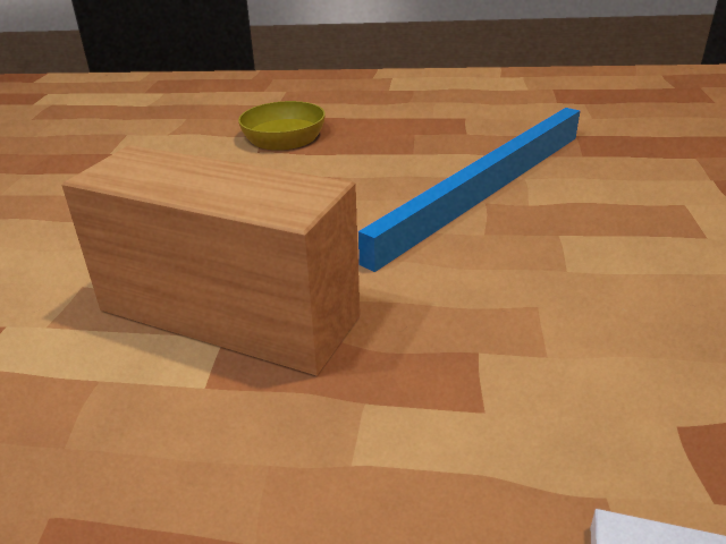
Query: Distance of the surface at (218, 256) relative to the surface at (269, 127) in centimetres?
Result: 26.7
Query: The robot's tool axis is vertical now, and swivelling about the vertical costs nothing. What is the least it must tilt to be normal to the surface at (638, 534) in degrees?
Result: 0
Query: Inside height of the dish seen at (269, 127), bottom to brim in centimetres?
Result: 1.3
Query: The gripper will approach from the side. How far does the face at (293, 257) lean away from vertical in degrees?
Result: 0
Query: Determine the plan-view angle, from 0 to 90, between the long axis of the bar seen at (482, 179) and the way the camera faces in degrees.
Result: 42
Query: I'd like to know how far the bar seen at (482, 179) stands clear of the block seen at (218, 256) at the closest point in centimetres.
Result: 3.8
